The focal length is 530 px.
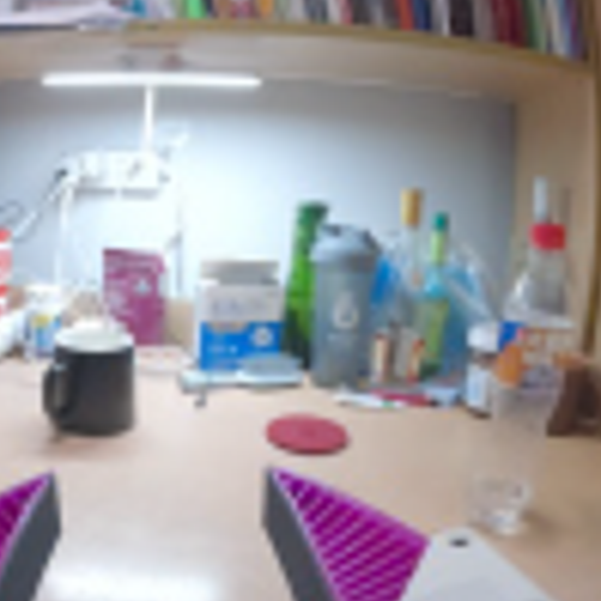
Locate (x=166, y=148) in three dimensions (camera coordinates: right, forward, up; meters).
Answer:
(-0.246, 0.957, 0.289)

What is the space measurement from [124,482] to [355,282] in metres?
0.41

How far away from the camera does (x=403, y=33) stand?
58.9 centimetres

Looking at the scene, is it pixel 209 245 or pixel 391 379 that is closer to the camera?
pixel 391 379

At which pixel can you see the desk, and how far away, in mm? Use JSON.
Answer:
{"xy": [148, 519], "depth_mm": 393}

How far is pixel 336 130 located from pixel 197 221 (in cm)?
32.2

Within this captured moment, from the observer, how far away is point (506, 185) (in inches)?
40.58

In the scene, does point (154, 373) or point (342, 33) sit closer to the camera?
point (342, 33)

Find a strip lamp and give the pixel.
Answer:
(148, 81)

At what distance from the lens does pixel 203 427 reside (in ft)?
1.92

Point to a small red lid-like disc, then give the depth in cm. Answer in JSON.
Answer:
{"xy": [306, 434], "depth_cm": 59.4}

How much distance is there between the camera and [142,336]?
82.5 centimetres

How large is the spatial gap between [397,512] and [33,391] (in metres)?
0.46

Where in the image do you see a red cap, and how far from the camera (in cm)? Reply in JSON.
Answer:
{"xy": [549, 239], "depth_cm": 38.9}

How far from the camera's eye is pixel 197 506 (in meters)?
0.42

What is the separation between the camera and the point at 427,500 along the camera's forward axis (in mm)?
473

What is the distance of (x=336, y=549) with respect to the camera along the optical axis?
11.0cm

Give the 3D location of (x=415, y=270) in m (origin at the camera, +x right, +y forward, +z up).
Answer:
(0.164, 0.732, 0.040)

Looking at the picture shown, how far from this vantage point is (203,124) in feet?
3.13

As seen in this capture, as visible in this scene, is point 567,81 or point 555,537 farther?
point 567,81

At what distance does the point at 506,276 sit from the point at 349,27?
0.67 metres

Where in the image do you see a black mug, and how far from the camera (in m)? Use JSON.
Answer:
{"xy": [88, 385], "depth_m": 0.509}
